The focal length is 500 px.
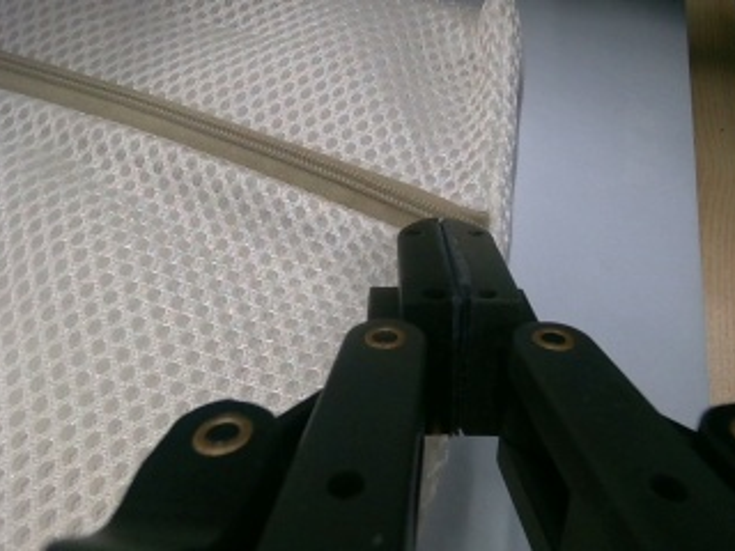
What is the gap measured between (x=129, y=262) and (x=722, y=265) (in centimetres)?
14.6

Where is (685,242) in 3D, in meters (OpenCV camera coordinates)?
(0.082, -0.009, 0.121)

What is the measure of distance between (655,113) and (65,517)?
17.3 centimetres

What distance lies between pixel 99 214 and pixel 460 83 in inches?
3.83

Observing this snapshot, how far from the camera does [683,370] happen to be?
0.105 meters

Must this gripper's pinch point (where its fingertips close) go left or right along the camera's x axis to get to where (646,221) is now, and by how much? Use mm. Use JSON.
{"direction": "right", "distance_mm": 53}

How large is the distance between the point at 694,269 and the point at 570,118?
0.180 ft

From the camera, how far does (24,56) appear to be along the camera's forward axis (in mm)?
136

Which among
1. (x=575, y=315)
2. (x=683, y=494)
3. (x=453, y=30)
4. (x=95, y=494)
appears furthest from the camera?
(x=453, y=30)

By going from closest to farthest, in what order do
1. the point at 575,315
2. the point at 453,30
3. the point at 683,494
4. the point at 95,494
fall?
the point at 683,494 < the point at 95,494 < the point at 575,315 < the point at 453,30

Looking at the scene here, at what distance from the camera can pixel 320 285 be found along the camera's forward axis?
4.03 inches

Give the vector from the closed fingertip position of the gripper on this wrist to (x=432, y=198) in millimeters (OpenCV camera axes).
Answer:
(-4, -24, 2)

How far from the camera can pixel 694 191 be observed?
13.0 centimetres

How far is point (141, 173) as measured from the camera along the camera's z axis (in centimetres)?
11.8

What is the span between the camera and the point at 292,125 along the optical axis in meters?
0.126

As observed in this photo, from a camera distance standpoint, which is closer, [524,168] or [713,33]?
[524,168]

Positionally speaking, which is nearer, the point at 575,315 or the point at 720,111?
the point at 575,315

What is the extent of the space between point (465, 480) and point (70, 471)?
68 millimetres

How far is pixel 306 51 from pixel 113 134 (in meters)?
0.055

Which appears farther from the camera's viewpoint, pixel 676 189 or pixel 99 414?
pixel 676 189

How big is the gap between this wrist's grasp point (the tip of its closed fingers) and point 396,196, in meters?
0.028

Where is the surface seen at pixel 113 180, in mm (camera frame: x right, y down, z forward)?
(-58, -22, 118)

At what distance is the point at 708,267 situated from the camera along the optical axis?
124 mm

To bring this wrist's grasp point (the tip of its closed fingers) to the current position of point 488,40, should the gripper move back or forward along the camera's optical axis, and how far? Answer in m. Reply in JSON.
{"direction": "forward", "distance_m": 0.032}

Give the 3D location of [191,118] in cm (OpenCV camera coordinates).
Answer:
(-4.3, -3.8, 12.4)

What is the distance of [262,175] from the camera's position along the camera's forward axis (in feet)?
0.378

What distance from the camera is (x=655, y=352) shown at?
0.106 metres
